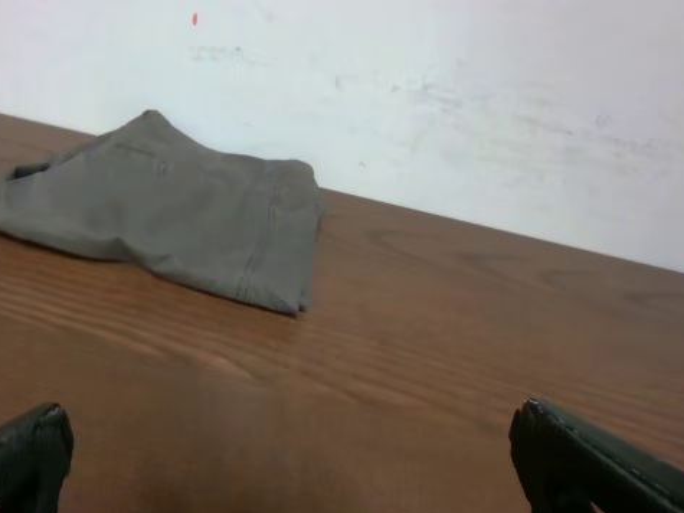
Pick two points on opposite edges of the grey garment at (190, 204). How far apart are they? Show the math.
Physical size ≈ 27.3 cm
Edge pixels: (44, 163), (315, 239)
Size in the image = √((315 − 44)² + (239 − 163)²) = 281 px
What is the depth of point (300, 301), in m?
0.377
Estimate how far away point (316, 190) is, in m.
0.499
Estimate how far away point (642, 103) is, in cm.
50.3
